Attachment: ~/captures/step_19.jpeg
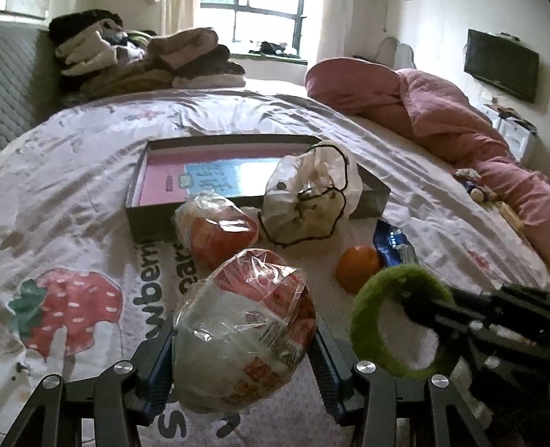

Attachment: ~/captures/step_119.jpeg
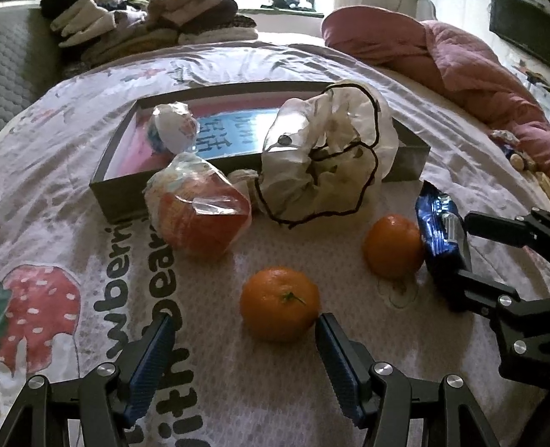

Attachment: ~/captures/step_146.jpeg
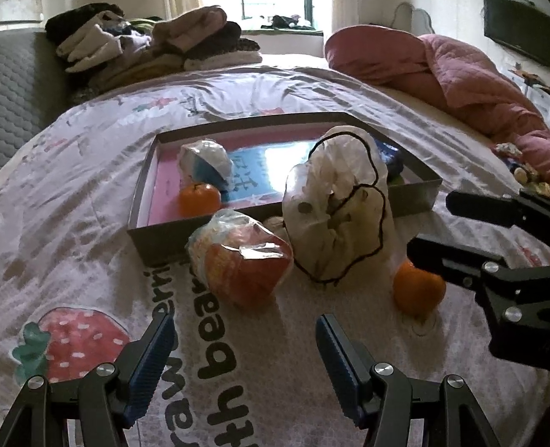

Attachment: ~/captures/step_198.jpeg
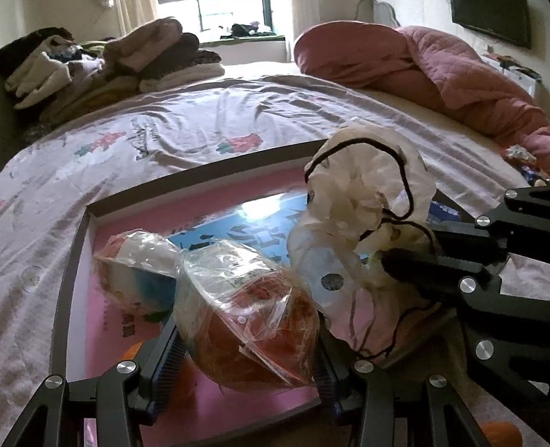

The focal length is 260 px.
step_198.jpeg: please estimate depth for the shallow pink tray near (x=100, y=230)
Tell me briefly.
About 21.4 cm.

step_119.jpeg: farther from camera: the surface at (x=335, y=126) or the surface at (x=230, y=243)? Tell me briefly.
the surface at (x=335, y=126)

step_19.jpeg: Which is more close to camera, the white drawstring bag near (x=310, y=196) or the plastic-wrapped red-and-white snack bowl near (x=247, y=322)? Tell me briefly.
That would be the plastic-wrapped red-and-white snack bowl.

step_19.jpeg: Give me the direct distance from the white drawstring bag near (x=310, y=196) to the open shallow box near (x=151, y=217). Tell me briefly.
Close to 14.9 cm.

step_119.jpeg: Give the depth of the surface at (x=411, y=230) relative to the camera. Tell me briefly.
That's 14.2 cm.

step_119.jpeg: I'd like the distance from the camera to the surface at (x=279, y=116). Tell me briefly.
15.4 cm from the camera.

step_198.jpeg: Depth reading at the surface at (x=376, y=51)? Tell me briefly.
The depth is 64.4 cm.

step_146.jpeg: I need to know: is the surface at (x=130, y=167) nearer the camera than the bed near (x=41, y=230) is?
No.

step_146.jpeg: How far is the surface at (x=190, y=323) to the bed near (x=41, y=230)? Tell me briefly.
Somewhere around 23.6 cm.

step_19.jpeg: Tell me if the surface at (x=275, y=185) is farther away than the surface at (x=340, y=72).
No.

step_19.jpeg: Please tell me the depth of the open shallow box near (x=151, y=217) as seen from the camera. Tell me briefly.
21.9 cm.

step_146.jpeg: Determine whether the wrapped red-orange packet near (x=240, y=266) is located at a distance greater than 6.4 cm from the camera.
Yes.

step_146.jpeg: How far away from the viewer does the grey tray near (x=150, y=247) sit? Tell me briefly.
The grey tray near (x=150, y=247) sits about 18.5 cm away.

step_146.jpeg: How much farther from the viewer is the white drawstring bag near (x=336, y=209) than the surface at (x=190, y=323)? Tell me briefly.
About 3.2 cm.

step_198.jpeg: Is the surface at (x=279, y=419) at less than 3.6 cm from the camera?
No.

